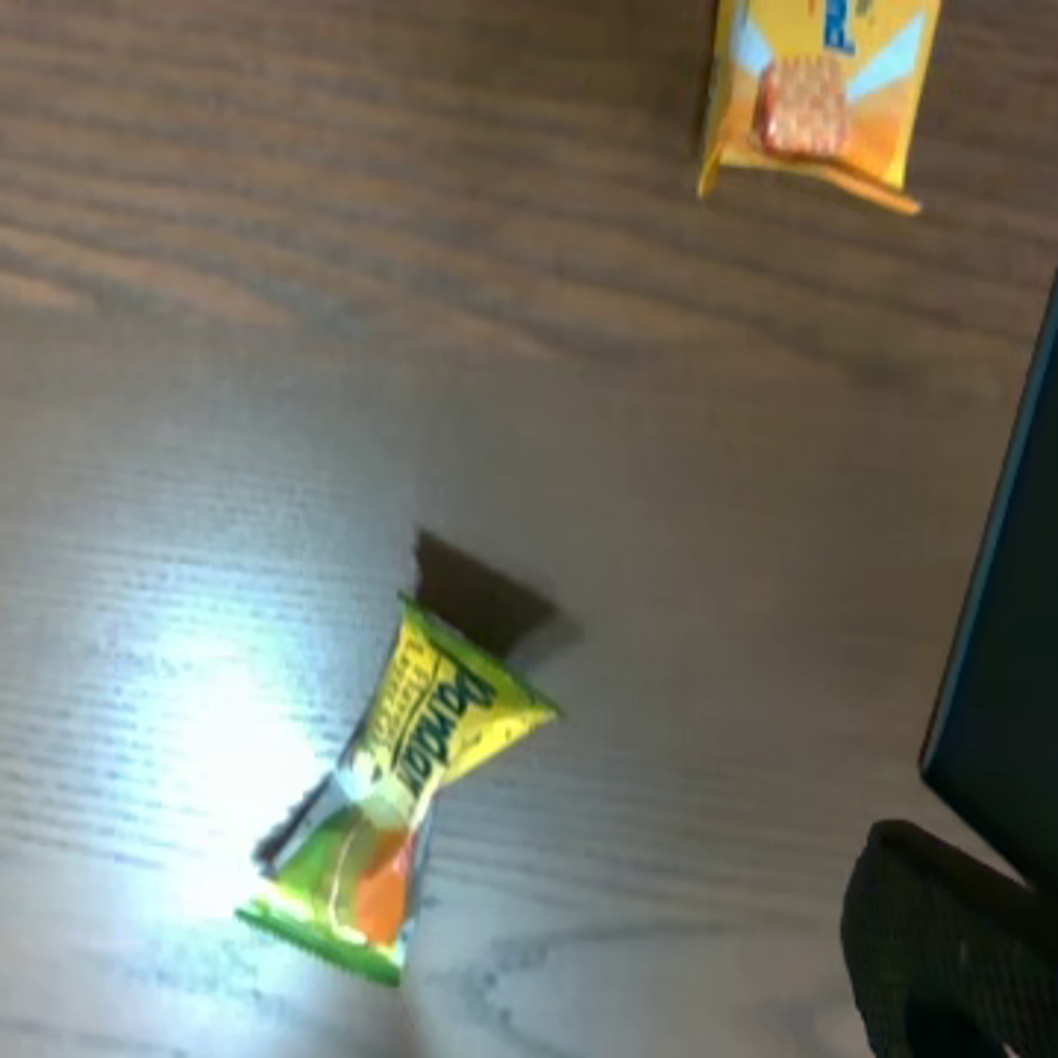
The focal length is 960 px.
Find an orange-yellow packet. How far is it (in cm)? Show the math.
Pixel: (818, 60)
Opposite edges: (712, 86), (914, 106)
Size in the image = √((914 - 712)² + (106 - 86)²) = 203 px
Real size ≈ 5.0 cm
Distance = focal length · real size / size in the image = 960 · 5.0 / 203 = 23.6 cm
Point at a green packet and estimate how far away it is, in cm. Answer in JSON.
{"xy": [451, 709], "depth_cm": 26.4}
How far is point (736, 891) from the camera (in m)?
0.316
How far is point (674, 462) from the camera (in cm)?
28.3
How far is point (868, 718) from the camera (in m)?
0.302
